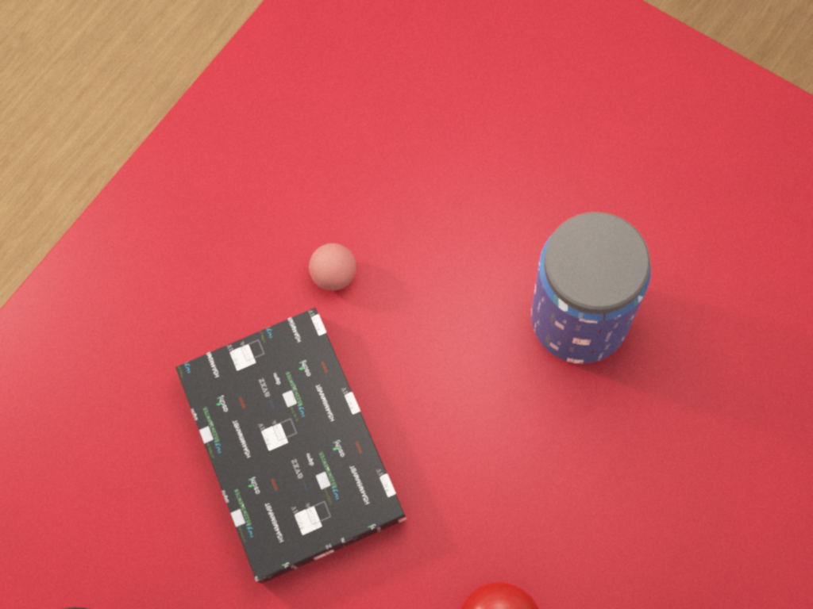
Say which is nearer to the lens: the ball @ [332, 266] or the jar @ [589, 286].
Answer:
jar
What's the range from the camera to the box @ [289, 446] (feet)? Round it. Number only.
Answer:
3
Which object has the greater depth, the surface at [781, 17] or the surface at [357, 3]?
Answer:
surface at [781, 17]
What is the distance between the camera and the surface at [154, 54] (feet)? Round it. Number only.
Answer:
7
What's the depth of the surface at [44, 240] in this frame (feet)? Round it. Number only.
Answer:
7
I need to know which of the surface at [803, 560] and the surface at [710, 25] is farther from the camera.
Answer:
surface at [710, 25]
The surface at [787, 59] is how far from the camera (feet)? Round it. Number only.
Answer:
7
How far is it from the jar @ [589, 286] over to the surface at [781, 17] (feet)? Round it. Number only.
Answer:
5
